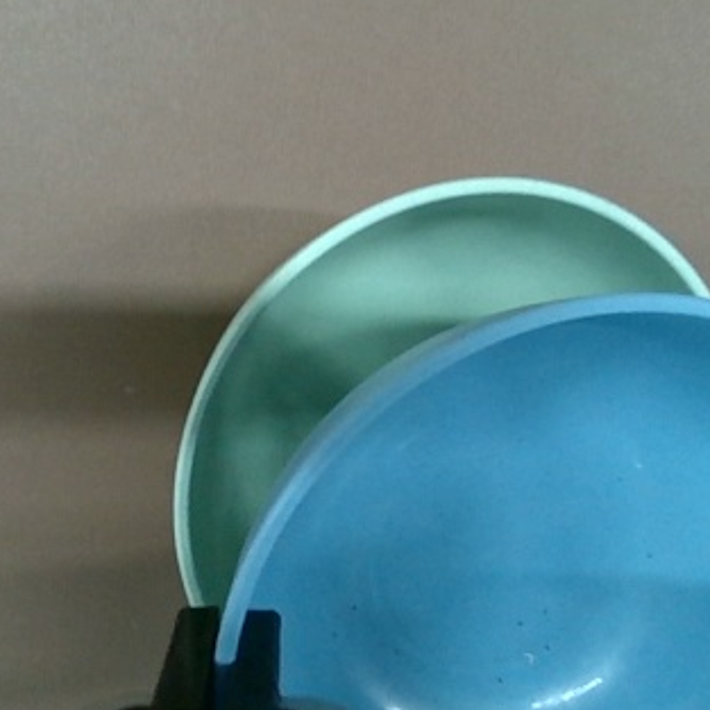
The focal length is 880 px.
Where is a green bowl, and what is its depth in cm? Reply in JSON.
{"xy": [443, 255], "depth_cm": 19.9}
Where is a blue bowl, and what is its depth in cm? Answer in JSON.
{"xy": [624, 543], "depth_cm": 18.1}
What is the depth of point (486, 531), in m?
0.182
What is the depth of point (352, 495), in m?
0.174
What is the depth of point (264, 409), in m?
0.210
